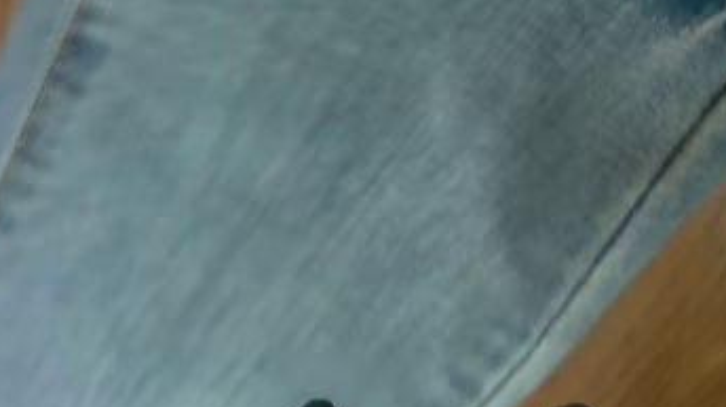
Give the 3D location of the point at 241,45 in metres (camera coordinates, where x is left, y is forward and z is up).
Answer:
(0.026, 0.153, 0.035)

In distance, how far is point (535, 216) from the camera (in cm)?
15.5

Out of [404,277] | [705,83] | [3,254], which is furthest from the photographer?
[3,254]

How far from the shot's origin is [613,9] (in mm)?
126

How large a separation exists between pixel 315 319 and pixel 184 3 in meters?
0.089

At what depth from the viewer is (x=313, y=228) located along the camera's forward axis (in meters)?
0.175

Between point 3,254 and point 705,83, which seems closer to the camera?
point 705,83

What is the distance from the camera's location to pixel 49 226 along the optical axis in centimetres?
20.0

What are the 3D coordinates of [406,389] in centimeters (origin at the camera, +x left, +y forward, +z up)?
(-1.3, 19.7, -5.3)

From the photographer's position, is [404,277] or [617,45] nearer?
[617,45]

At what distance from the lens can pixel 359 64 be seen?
0.147 meters

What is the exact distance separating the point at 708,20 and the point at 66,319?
196 millimetres

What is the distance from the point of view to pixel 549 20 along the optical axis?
0.130 m

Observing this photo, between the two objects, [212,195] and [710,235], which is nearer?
[710,235]

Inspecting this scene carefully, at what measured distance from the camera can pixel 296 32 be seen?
14.7 cm

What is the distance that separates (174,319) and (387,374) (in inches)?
2.53

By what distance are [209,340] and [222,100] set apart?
80mm

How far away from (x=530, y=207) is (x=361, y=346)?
2.64 inches

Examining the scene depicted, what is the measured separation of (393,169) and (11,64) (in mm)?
95

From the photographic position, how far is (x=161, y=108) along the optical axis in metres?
0.167

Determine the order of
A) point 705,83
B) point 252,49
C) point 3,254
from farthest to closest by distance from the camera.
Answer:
point 3,254 > point 252,49 > point 705,83

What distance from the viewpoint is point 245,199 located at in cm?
17.6

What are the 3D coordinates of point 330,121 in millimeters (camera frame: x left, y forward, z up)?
(7, 157, 19)
